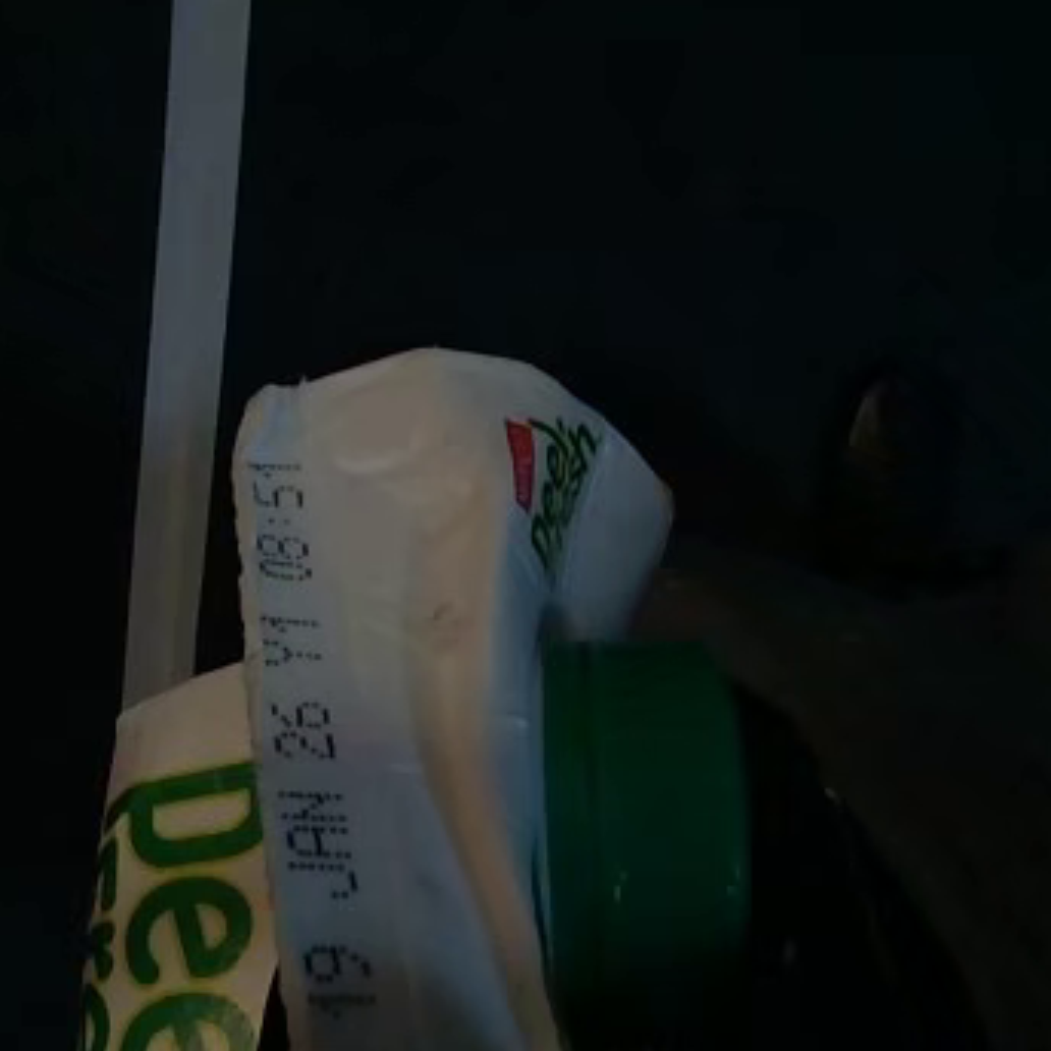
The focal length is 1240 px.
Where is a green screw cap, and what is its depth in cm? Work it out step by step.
Location: (640, 722)
Edges: (644, 646), (644, 1025)
Span in the image = 1025 - 646 = 379 px
Actual span ≈ 2.5 cm
Depth = focal length × actual span / span in the image = 1240 × 2.5 / 379 = 8.2 cm
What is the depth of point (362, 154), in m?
0.554
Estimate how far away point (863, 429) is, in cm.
62.8
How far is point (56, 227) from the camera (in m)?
0.523
